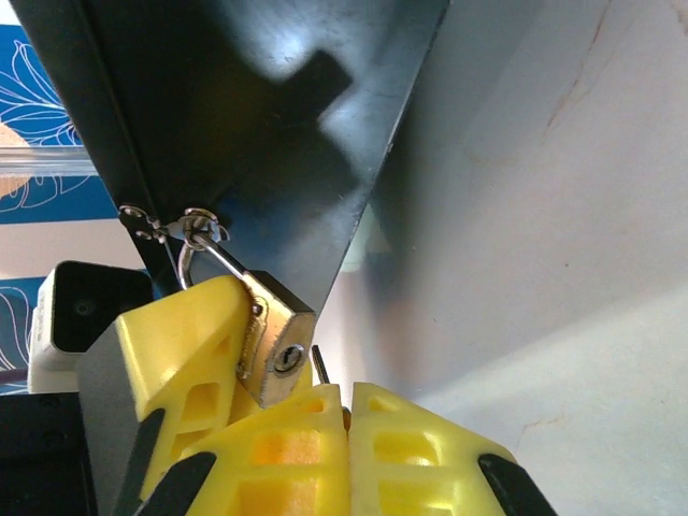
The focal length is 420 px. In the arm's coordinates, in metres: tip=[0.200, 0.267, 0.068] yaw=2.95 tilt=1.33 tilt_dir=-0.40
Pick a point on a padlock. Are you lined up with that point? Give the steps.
Padlock: pixel (274, 337)
Spot straight below the gripper: (575, 375)
Offset right in the image ≈ -0.024 m
Offset up in the image ≈ 0.009 m
Image right, in the arm's axes = (cos(yaw), sin(yaw)) = (cos(2.95), sin(2.95)) = (-0.982, 0.190)
Image up, in the arm's axes = (-sin(yaw), cos(yaw)) = (-0.190, -0.982)
Move = offset right × image right + offset up × image up = -0.024 × (-0.982, 0.190) + 0.009 × (-0.190, -0.982) = (0.022, -0.013) m
Goal = tip + move = (0.200, 0.267) + (0.022, -0.013) = (0.222, 0.254) m
Distance to move = √(0.022² + (-0.013)²) = 0.026 m
Lined up (within 0.02 m)? 0.026 ≥ 0.02, so no
